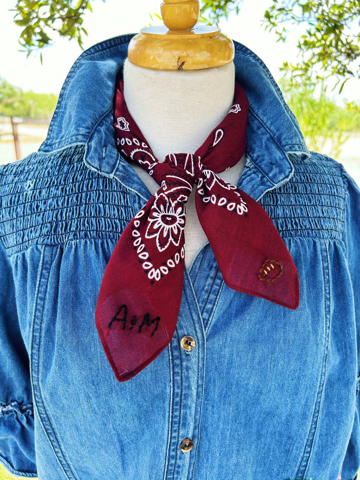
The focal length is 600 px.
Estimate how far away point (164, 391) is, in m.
0.59
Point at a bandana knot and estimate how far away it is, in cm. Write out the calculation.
Location: (162, 241)
Edges: (121, 380), (244, 92)
Span in pixels = √((244 - 121)² + (380 - 92)²) = 313 px
Real span ≈ 28.8 cm
Distance from the camera = focal length · real span / span in pixels = 600 · 28.8 / 313 = 55.2 cm
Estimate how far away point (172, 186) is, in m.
0.56
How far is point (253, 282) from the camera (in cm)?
55.2
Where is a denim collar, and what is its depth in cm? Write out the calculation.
Location: (99, 130)
Edges: (56, 107), (302, 136)
Span in pixels = √((302 - 56)² + (136 - 107)²) = 248 px
Real span ≈ 25.9 cm
Distance from the camera = focal length · real span / span in pixels = 600 · 25.9 / 248 = 62.7 cm
